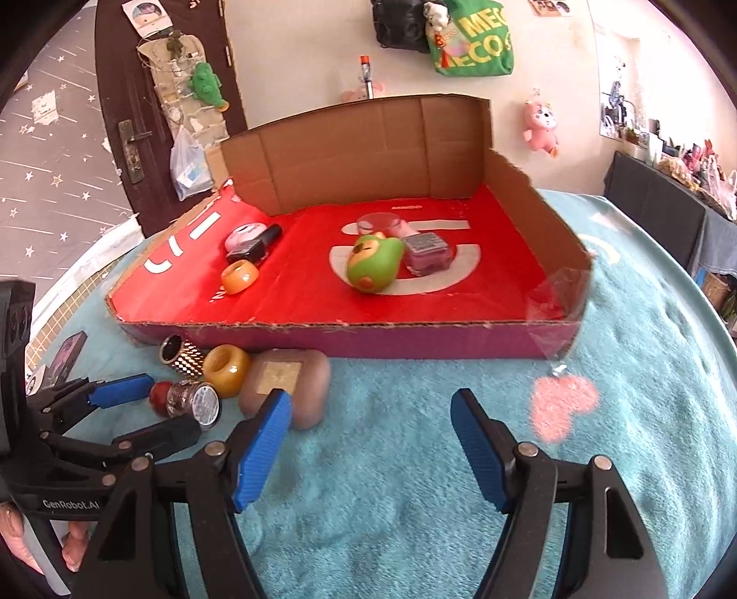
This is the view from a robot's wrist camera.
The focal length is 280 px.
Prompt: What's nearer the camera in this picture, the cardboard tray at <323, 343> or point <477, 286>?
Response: I'd say the cardboard tray at <323, 343>.

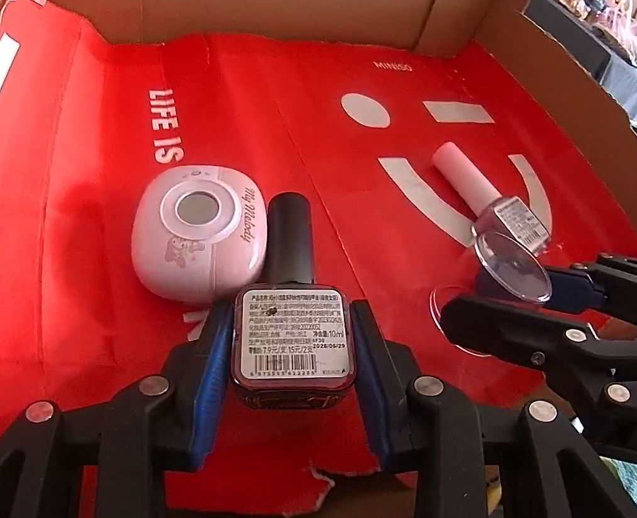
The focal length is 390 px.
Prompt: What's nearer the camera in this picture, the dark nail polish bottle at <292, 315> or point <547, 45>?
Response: I'd say the dark nail polish bottle at <292, 315>.

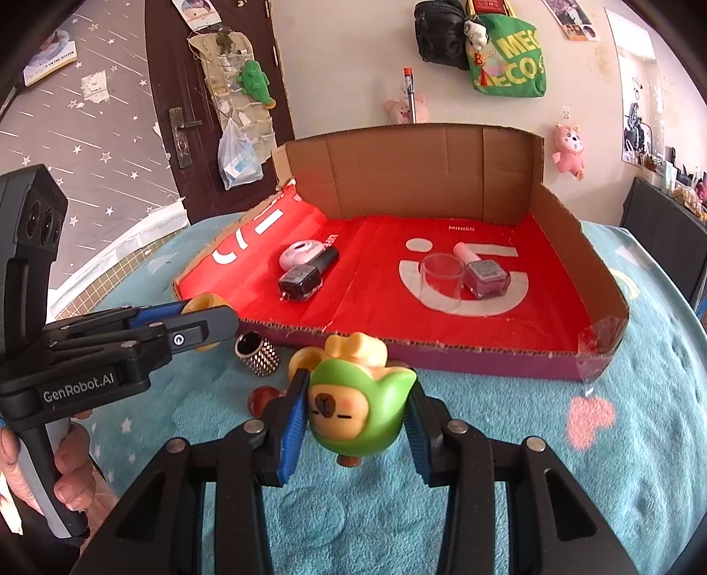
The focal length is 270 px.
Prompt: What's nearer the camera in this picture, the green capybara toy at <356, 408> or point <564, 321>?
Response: I'd say the green capybara toy at <356, 408>.

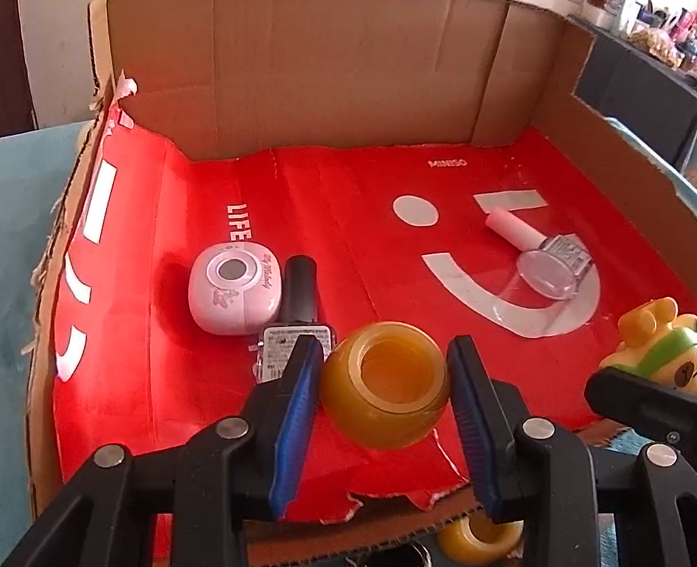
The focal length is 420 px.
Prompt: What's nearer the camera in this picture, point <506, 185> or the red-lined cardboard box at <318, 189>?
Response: I'd say the red-lined cardboard box at <318, 189>.

